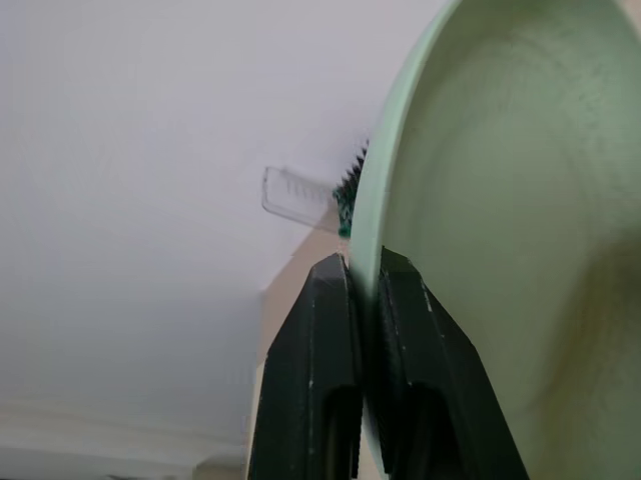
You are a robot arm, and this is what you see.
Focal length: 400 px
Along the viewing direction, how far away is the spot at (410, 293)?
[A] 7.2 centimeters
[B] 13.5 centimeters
A
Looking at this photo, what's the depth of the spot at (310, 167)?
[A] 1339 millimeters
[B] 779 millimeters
B
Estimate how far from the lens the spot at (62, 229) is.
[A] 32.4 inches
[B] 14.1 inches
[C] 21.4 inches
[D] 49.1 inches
A
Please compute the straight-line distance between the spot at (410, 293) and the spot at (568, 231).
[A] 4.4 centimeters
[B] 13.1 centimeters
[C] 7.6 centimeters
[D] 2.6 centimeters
B
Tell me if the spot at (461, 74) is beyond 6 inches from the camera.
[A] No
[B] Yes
A
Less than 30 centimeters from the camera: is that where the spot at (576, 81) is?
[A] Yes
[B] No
A
